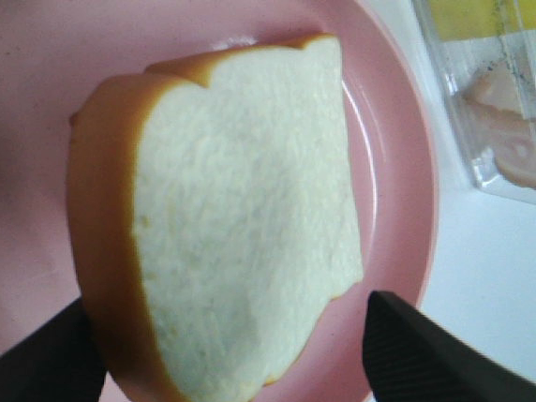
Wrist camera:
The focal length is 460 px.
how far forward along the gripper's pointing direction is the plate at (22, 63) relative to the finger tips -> 5.3 centimeters
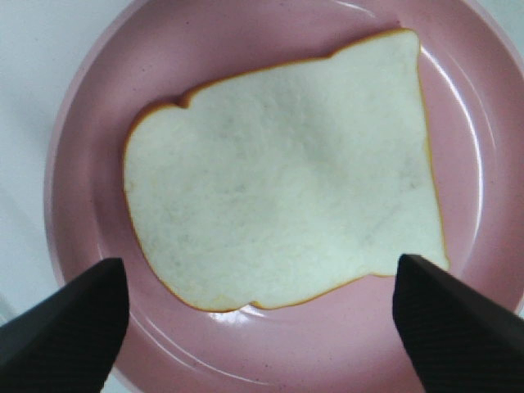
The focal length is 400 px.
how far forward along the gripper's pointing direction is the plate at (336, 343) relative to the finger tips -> 5.8 centimeters
